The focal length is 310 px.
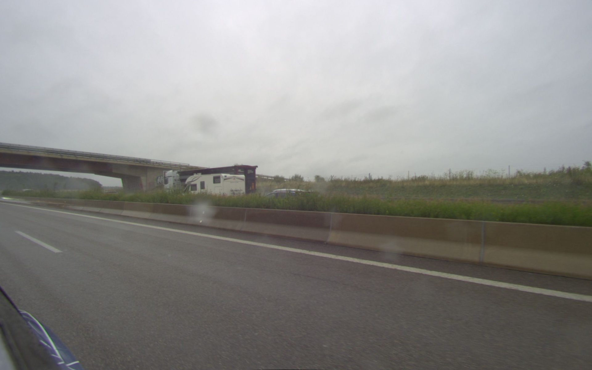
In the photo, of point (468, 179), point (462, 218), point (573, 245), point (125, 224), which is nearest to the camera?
point (573, 245)

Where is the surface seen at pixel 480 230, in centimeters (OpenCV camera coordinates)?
(368, 87, 598)

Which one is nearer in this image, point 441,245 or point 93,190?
point 441,245

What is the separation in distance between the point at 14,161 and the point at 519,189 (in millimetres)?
70867

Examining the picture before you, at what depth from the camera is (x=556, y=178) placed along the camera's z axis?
22746 mm

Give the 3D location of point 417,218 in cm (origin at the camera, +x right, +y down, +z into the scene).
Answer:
(290, 77, 709)

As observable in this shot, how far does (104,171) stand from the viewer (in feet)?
204

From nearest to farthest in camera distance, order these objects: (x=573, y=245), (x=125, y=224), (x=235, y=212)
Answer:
(x=573, y=245)
(x=235, y=212)
(x=125, y=224)

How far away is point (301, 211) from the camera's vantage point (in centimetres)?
994

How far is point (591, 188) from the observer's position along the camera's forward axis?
21.1m

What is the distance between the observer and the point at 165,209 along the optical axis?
46.6ft

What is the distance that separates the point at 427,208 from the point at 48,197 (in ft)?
118

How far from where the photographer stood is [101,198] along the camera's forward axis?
2197cm

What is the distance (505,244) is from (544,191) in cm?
2221

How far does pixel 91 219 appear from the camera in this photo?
17447 millimetres

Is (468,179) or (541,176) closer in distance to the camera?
(541,176)

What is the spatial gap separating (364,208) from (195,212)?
7347 mm

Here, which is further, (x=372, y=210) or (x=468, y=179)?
(x=468, y=179)

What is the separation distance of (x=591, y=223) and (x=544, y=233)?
631 millimetres

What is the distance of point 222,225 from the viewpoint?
1126cm

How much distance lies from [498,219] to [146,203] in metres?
15.6

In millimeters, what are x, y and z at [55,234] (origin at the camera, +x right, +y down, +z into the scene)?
(-8866, 1854, 11550)

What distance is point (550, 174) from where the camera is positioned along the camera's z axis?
25.3m
